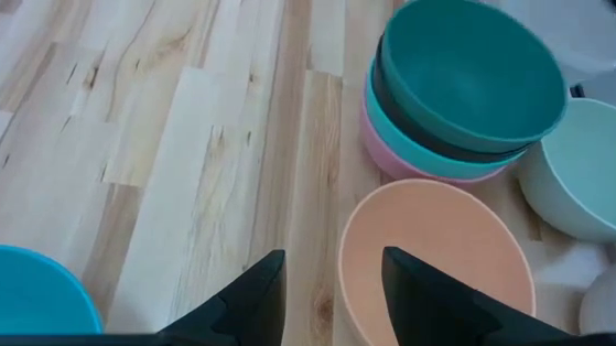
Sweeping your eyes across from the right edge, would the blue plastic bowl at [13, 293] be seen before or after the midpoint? after
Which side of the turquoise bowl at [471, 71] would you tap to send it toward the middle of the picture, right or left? right
